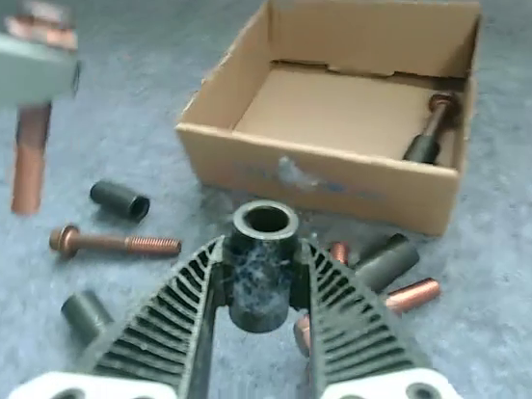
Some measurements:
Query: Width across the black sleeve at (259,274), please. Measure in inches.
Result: 0.7in
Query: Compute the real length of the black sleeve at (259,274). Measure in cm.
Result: 3.5cm
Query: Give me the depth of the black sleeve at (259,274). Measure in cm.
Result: 10.9cm
